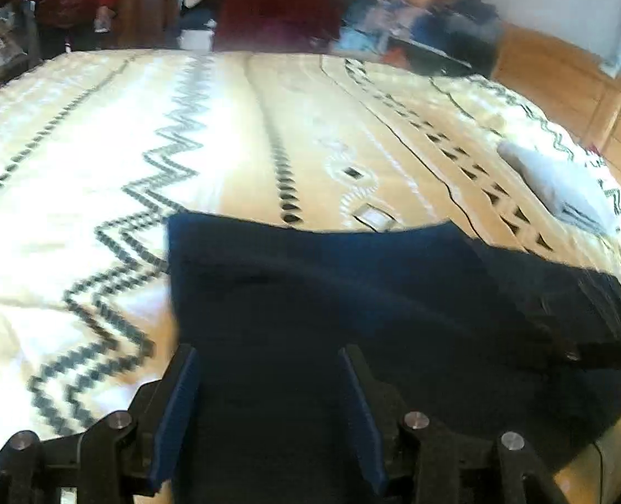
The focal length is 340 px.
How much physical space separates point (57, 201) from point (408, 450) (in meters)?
0.314

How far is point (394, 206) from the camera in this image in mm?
366

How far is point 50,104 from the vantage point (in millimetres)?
411

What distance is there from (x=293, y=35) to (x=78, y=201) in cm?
146.4

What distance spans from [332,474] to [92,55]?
3.789 feet

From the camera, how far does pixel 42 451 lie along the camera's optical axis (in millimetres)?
53

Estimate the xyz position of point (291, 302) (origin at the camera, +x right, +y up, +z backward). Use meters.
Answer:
(-0.011, -0.029, -0.197)

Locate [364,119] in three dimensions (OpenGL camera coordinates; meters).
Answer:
(0.110, 0.257, -0.623)

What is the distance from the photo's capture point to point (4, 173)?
0.823 ft

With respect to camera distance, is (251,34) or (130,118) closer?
(130,118)

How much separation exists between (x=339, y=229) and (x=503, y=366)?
17.5 cm

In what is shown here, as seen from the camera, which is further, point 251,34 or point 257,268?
point 251,34

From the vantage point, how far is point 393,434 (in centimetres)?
7.2

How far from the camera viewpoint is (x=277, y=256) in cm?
22.8

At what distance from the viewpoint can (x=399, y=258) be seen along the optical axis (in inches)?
10.56

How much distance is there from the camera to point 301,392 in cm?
15.2

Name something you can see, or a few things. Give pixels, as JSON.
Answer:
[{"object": "folded pale grey cloth", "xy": [557, 187]}]

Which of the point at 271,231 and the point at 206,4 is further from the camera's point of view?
the point at 206,4
